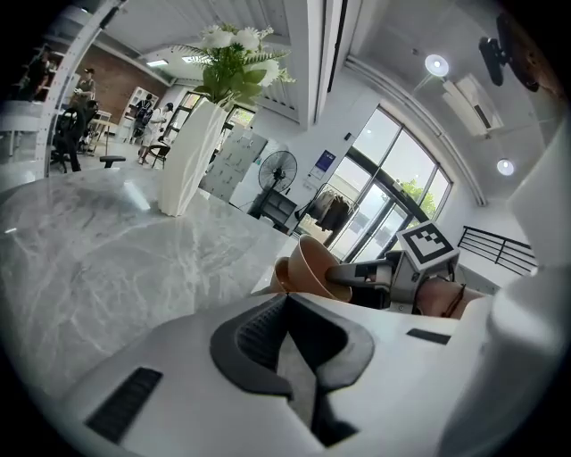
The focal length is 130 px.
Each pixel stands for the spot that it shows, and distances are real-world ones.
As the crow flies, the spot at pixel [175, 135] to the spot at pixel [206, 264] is 5.91 metres.
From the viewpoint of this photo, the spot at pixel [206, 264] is 0.18 metres away.
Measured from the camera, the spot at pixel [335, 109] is 2.58 metres away.
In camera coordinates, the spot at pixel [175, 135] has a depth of 3.37 metres.
